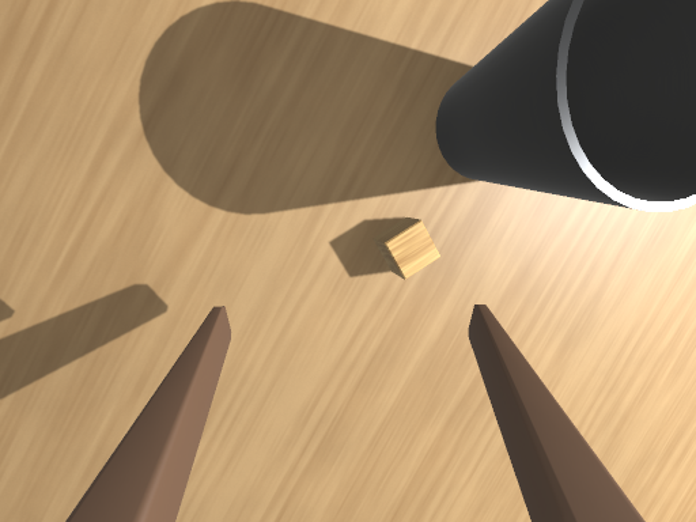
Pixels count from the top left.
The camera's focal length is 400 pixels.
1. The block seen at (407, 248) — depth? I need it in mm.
It's 193 mm away.
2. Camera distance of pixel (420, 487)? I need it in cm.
About 24.4 cm.
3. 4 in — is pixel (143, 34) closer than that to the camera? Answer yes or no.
no
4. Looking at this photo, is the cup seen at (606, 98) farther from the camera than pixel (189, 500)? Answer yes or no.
no
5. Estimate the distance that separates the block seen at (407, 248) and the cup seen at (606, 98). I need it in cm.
About 10.7 cm, straight-line.
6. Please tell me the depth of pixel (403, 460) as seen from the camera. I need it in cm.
Maybe 23.8 cm.
